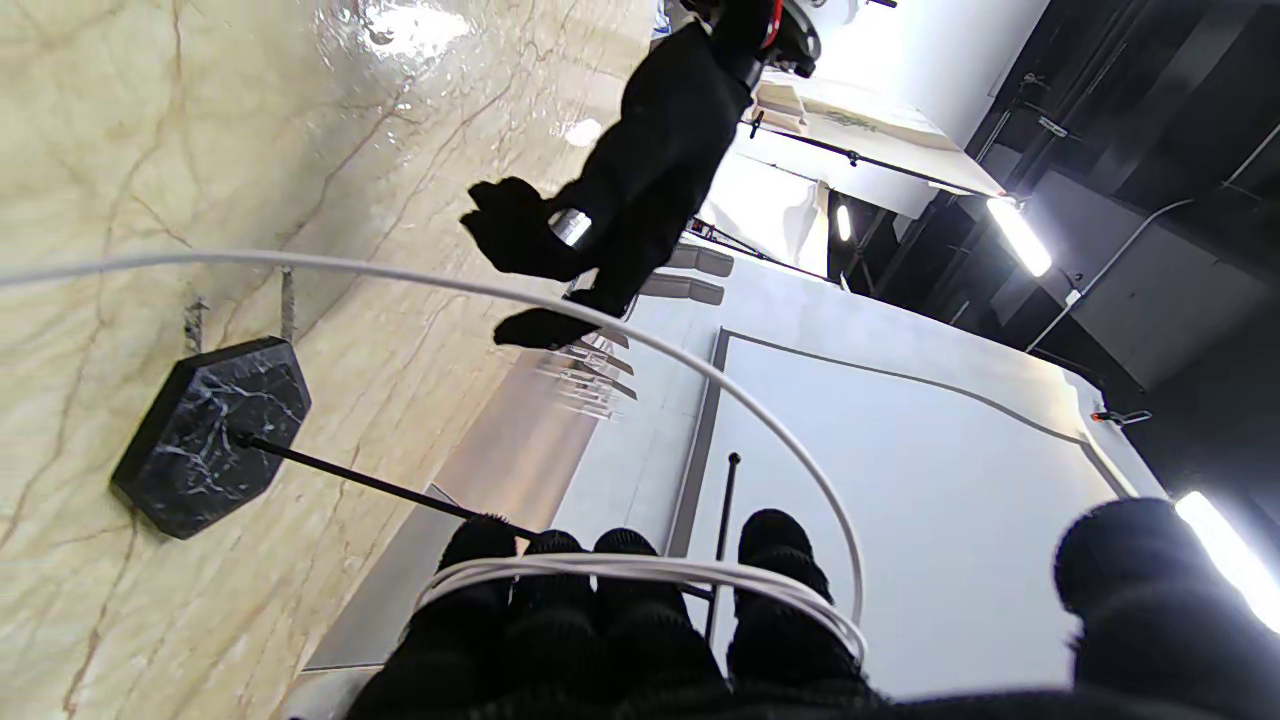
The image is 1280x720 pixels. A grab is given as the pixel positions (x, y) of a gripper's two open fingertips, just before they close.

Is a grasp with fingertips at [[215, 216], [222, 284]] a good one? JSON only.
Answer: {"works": true}

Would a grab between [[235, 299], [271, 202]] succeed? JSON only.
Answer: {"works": true}

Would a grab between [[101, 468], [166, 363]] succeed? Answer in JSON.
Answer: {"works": false, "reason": "slips"}

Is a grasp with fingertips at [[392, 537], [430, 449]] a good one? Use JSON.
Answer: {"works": true}

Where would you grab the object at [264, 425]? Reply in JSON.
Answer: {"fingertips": [[390, 519], [417, 465]]}

